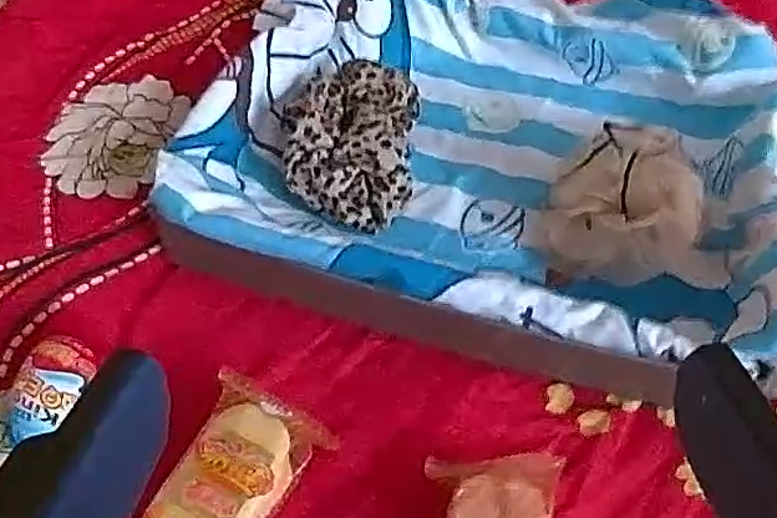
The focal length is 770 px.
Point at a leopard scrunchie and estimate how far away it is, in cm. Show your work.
Position in the image: (350, 140)
Endpoints: (284, 138), (409, 150)
Size in pixels = √((409 − 284)² + (150 − 138)²) = 126 px
True size ≈ 6.6 cm
Distance from the camera = focal length × true size ÷ size in pixels = 770 × 6.6 ÷ 126 = 40.3 cm
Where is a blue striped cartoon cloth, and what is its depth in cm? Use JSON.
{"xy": [559, 90], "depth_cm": 45.3}
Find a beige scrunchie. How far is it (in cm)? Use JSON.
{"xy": [628, 214], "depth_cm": 37.0}
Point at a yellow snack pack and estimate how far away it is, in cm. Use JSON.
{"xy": [223, 494], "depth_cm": 27.1}
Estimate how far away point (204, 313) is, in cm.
35.9
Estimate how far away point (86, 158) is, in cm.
42.3
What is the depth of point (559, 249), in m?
0.371
